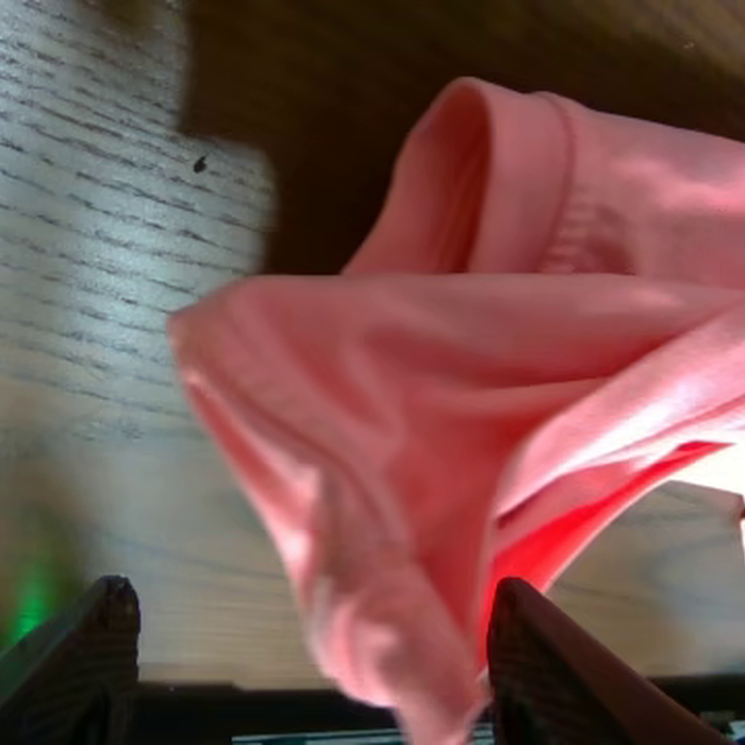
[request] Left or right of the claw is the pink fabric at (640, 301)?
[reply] Right
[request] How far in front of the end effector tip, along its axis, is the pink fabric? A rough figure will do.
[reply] 4 centimeters
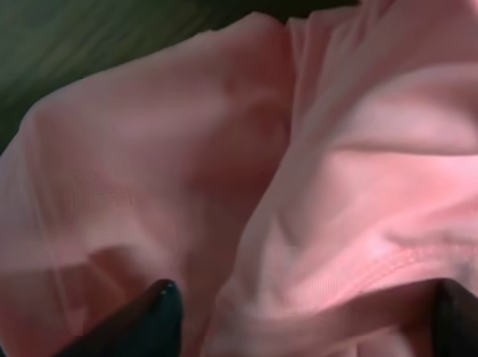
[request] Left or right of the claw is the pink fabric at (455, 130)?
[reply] Right
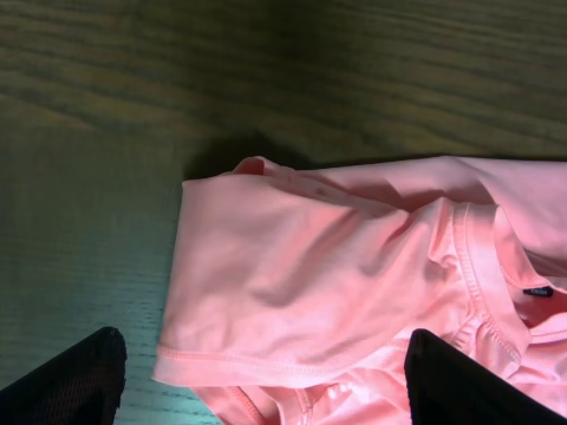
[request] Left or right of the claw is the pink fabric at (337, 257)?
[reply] Right
